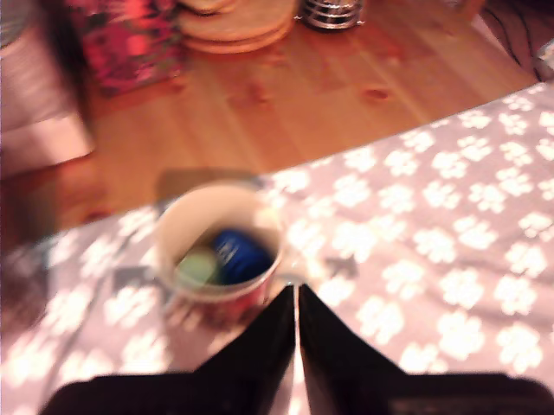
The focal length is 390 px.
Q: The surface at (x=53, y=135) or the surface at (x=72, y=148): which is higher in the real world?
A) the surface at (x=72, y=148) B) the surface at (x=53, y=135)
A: B
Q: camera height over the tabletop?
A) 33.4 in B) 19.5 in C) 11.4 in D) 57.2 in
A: C
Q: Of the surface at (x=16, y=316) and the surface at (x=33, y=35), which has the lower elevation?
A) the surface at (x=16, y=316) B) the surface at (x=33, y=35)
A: A
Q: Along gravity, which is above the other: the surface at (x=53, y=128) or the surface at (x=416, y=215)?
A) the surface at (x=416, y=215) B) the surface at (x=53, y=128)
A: B
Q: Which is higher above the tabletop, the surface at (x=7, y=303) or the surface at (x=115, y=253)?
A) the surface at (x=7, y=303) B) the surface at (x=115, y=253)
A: A
